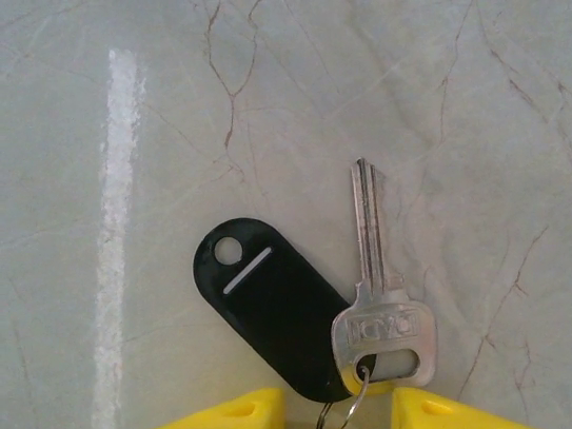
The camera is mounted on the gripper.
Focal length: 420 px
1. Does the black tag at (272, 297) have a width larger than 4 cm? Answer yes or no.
No.
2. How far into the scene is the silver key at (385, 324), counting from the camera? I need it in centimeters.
Its depth is about 9.6 cm.
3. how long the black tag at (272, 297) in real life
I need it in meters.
Somewhere around 0.040 m.
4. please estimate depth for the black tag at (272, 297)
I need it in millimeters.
93 mm, roughly.
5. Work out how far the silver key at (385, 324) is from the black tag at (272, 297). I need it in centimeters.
roughly 2.7 cm
